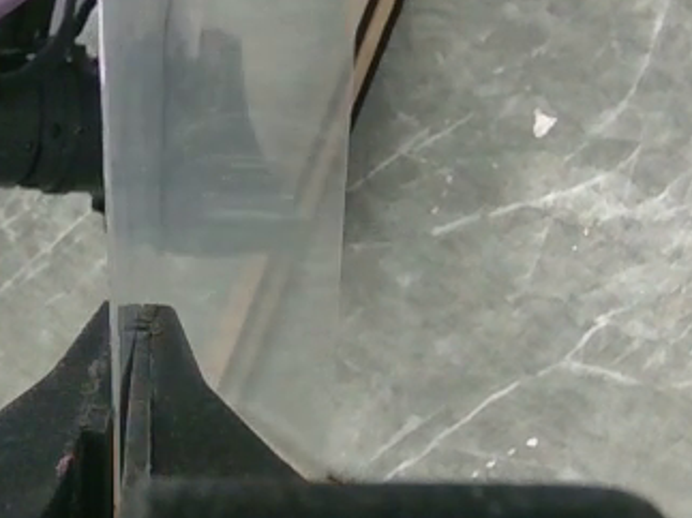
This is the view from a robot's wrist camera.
**Question:** What's the difference between how far the spot at x=39, y=225 is and how far the spot at x=461, y=225 is from the camera (inches)?
**Answer:** 6.7

**Question:** How distant is the spot at x=684, y=506 from the spot at x=592, y=176 (inches)?
**Answer:** 5.2

**Question:** Depth to the spot at x=684, y=506, please. [inches]
**Answer:** 14.9

**Question:** the depth at the spot at x=549, y=236 (inches)?
**Answer:** 16.5

